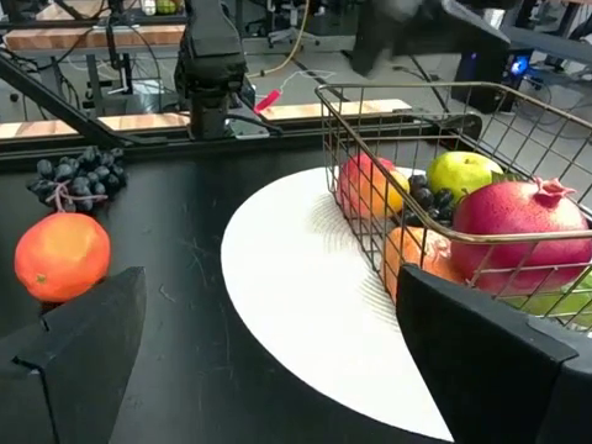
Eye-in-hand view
If the photo were rotated 360 degrees, which side would the red fruit near (x=516, y=213) end up on, left or right?
Answer:
Right.
Would it be wrong to say the gripper is to the right of the red fruit near (x=516, y=213) in the wrist camera image?
Answer:
Yes.
If you set aside whichever of the green apple near (x=461, y=169) and the red fruit near (x=516, y=213) is farther from the camera, is the green apple near (x=461, y=169) what remains?
Answer:
No.
If this were one lens of a stereo pair, which would show the larger disparity between left and right images: the red fruit near (x=516, y=213) or the green apple near (x=461, y=169)?
Answer:
The red fruit.
Suppose a toy car drives from the green apple near (x=461, y=169) straight to the photo's left side. Does it have to cross the middle of the photo?
Answer:
Yes.
